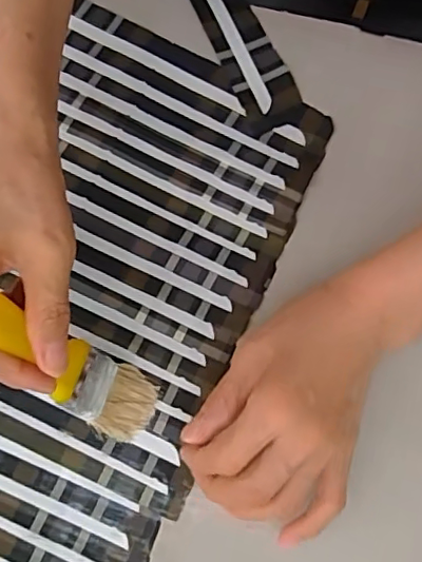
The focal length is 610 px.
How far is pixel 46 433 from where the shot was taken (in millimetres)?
379

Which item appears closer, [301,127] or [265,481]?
[265,481]

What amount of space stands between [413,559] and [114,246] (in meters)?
0.255

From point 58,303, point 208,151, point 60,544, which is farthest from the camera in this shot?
point 208,151

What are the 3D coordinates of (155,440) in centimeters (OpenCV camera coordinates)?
(-3.3, 9.5, 37.8)

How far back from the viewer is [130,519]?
0.368m

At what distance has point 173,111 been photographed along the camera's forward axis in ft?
1.363

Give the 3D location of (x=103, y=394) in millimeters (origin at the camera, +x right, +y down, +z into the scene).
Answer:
(-62, 65, 360)

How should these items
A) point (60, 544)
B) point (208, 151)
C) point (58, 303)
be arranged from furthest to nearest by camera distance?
point (208, 151) → point (60, 544) → point (58, 303)

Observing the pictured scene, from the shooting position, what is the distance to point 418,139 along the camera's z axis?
404 millimetres

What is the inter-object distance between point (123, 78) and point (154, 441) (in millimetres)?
244

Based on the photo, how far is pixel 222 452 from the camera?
317 millimetres

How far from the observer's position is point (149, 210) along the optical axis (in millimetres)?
403

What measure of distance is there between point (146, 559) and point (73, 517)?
4.9cm

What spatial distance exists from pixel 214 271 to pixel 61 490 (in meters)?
0.160

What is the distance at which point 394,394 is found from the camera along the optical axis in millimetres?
377

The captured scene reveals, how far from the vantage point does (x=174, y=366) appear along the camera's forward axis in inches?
15.07

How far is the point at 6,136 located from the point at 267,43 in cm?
21.4

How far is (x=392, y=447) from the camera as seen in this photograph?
0.373 m

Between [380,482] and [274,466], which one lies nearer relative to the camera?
[274,466]

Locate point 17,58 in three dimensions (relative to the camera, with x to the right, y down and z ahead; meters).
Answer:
(-0.099, -0.114, 0.302)

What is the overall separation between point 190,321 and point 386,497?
0.155 metres
